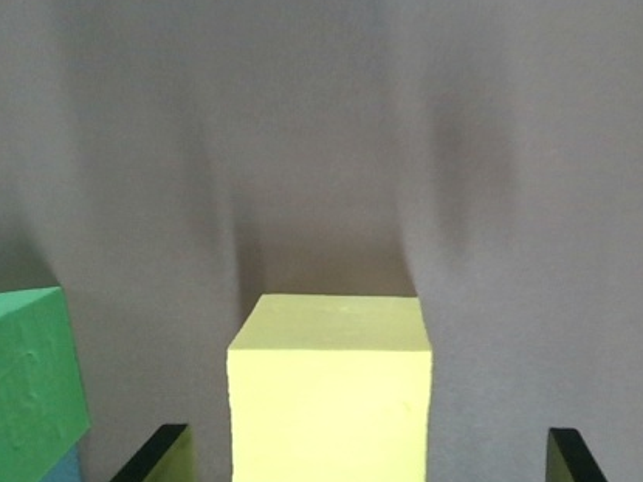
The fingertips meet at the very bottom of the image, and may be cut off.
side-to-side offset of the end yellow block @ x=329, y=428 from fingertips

Left by 0.4 in.

